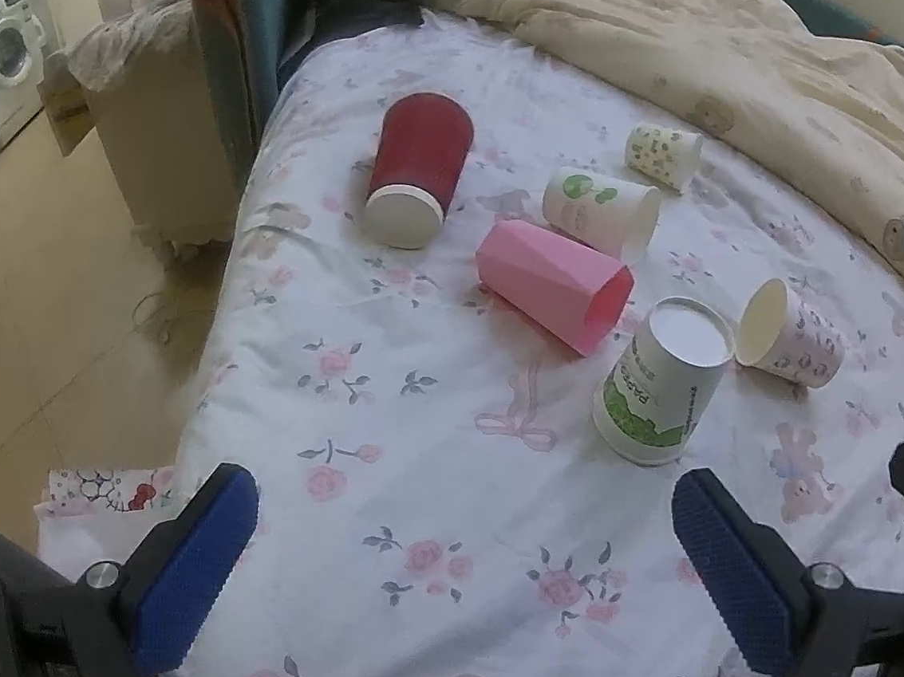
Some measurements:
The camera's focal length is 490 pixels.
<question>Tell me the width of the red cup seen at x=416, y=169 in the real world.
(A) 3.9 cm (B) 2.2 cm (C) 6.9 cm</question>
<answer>(C) 6.9 cm</answer>
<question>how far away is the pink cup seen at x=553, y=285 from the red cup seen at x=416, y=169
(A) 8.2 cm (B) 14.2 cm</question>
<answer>(B) 14.2 cm</answer>
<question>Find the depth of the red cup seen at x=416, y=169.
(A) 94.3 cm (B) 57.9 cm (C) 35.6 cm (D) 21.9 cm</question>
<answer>(C) 35.6 cm</answer>
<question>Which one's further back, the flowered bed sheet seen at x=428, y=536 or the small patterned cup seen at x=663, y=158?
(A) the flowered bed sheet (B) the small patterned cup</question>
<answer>(B) the small patterned cup</answer>
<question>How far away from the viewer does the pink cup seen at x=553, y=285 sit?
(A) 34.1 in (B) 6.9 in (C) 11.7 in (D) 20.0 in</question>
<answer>(C) 11.7 in</answer>
